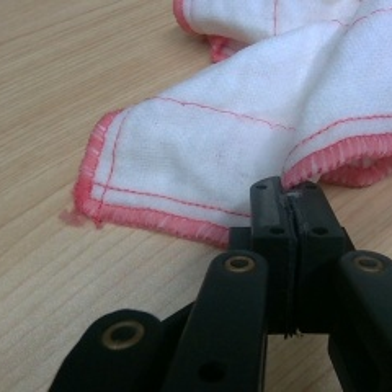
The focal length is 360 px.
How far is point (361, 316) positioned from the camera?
5.7 cm

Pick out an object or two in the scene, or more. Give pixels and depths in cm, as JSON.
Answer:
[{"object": "white cloth", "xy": [361, 90], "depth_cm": 11.2}, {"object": "tabletop", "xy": [4, 270], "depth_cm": 12.9}]

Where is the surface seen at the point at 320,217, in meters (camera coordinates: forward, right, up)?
(0.080, 0.029, -0.005)

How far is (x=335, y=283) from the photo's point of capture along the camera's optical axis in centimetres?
7.1

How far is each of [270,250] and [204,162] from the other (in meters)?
0.055

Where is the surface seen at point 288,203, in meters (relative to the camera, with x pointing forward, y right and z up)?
(0.091, 0.024, -0.002)

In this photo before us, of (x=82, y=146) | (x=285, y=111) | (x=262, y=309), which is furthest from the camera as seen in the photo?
(x=82, y=146)

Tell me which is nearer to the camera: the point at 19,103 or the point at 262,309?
the point at 262,309

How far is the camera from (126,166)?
5.30 inches

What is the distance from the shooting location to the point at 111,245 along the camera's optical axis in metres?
0.126

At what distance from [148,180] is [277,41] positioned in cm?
6.8

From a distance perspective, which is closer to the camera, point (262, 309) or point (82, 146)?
point (262, 309)

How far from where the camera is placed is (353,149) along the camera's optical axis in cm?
9.8

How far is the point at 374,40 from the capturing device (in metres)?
0.116

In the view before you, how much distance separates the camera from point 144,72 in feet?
0.541

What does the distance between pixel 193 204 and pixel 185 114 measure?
3.3 centimetres

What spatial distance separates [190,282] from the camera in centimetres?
11.4

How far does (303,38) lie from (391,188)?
62mm
